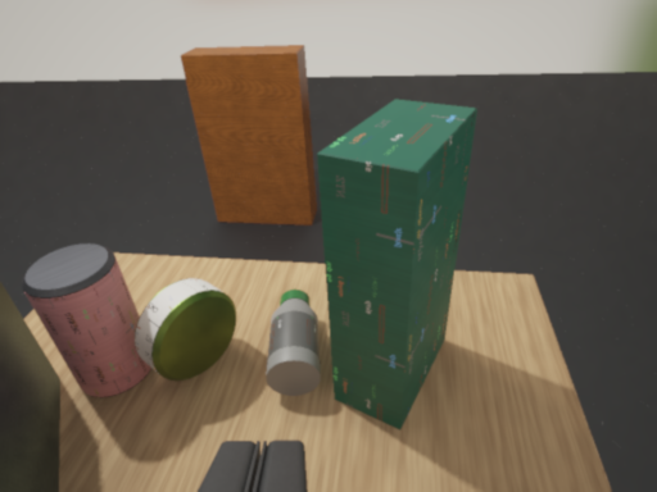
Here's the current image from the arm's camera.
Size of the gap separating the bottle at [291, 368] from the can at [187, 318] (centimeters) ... 3
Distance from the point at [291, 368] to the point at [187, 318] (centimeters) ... 9
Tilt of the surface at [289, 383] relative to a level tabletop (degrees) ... 90
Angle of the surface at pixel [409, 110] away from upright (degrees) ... 90
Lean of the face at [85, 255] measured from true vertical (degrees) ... 90
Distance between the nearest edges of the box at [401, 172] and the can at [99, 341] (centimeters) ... 17
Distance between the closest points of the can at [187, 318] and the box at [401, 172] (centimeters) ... 11
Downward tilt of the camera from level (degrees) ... 35
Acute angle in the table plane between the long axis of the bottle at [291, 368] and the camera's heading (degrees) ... 1
